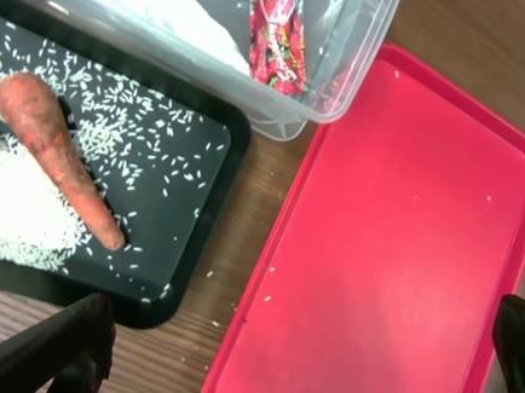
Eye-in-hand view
the red wrapper at (273, 30) in-plane end effector correction	2.9 centimetres to the left and 3.5 centimetres up
fingers to the red wrapper at (273, 30) forward along the tool axis	30.1 centimetres
